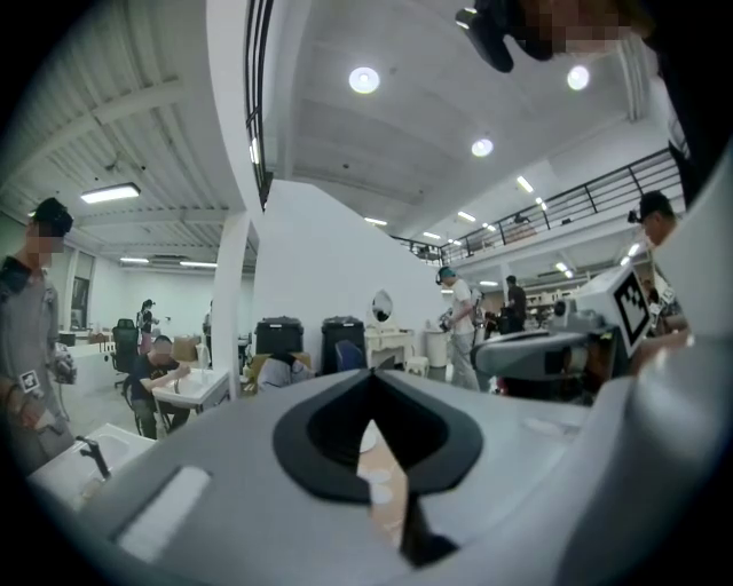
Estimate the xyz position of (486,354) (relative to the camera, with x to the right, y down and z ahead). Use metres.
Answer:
(0.101, 0.058, 0.125)

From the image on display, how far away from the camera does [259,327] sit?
1850mm

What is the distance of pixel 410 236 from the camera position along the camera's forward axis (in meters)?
7.850

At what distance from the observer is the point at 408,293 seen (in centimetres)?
385.7

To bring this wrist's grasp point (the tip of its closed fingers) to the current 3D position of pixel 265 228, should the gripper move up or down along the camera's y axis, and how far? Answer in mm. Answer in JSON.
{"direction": "up", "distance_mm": 1101}

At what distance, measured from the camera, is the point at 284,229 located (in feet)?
9.363

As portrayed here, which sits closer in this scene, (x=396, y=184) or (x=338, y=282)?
(x=338, y=282)

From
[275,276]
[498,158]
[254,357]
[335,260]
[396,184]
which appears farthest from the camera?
[396,184]

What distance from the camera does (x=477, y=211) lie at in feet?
20.100

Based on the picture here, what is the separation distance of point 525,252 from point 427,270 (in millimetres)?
2818

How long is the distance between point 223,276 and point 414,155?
242.74 inches

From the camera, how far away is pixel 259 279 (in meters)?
2.580

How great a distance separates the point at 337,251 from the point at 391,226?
614.8cm

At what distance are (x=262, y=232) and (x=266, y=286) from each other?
967mm

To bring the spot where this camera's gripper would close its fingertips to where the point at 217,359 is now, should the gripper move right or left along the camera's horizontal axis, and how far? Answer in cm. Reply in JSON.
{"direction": "left", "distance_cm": 163.9}

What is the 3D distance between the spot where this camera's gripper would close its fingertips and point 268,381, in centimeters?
154.0

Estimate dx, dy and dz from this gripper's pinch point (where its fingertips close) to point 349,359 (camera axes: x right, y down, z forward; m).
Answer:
(-0.212, 0.784, 1.767)

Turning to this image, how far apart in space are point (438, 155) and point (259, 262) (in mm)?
6083

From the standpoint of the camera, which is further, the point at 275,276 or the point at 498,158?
the point at 498,158

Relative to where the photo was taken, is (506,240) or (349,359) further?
(506,240)

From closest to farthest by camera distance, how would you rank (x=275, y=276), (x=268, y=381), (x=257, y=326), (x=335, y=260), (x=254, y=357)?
1. (x=268, y=381)
2. (x=254, y=357)
3. (x=257, y=326)
4. (x=275, y=276)
5. (x=335, y=260)

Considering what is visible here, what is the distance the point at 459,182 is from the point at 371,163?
3.294m

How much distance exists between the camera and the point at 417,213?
23.842 ft

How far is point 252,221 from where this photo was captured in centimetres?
209.6

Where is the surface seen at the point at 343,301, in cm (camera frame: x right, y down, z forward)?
(-45.0, 26.5, 311.2)

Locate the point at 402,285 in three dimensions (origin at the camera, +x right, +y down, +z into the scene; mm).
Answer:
(784, -35, 3816)

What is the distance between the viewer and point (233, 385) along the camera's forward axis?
4.749 feet
